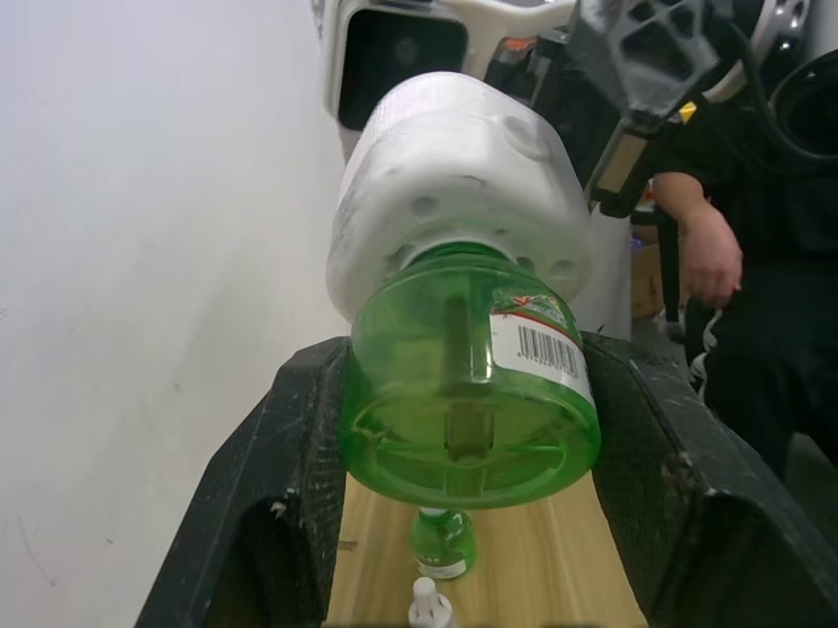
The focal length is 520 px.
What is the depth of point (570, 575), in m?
0.329
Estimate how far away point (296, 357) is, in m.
0.086
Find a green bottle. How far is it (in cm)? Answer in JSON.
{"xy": [469, 412], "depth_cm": 7.4}
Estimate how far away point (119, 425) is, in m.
0.230
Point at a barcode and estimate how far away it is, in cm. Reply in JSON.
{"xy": [540, 347], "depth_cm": 7.7}
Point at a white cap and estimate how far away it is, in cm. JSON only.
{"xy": [426, 594], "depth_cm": 29.2}
